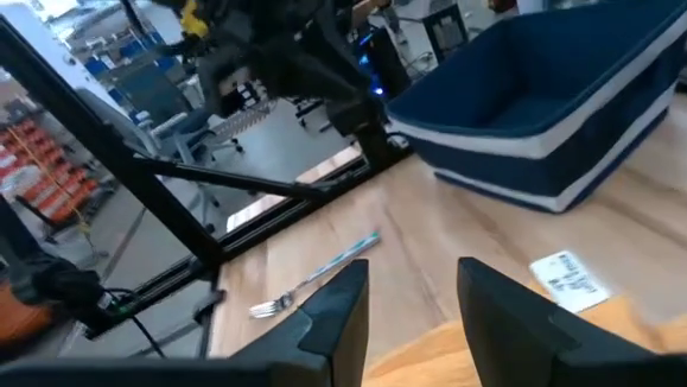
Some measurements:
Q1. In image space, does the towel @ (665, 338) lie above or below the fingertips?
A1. below

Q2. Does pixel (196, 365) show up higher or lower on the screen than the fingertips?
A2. lower

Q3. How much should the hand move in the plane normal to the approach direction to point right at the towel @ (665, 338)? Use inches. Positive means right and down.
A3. (8.1, 5.2)

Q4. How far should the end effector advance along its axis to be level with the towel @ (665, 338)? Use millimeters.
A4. 139

